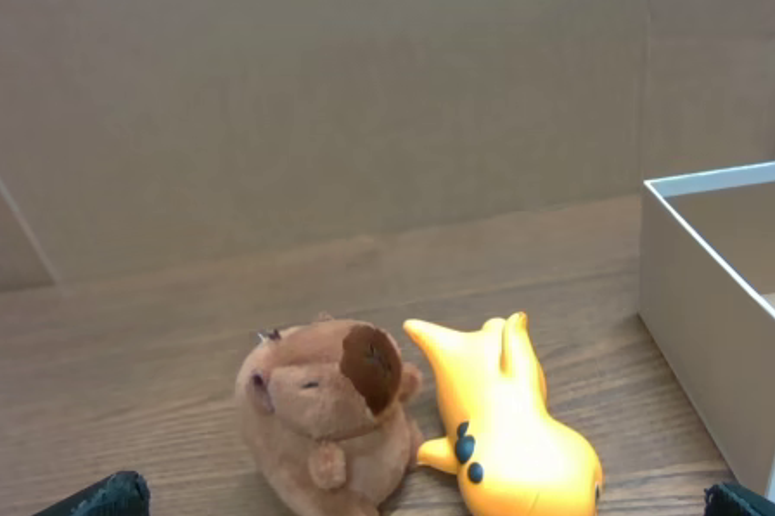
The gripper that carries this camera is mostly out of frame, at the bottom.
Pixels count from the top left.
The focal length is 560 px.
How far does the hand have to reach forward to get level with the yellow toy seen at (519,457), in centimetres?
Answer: Around 11.4 centimetres to go.
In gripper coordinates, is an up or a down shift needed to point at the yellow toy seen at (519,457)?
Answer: In the gripper frame, the vertical direction toward the yellow toy seen at (519,457) is down.
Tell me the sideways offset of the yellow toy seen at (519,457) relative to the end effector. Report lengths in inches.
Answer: Best guess: 1.5 inches right.
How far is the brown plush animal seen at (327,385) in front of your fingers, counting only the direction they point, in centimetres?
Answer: Close to 13.4 centimetres.
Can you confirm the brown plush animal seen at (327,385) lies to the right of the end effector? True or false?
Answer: False.
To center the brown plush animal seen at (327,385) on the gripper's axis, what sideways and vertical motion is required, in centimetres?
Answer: The gripper should go 4.5 centimetres left and 6.8 centimetres down.
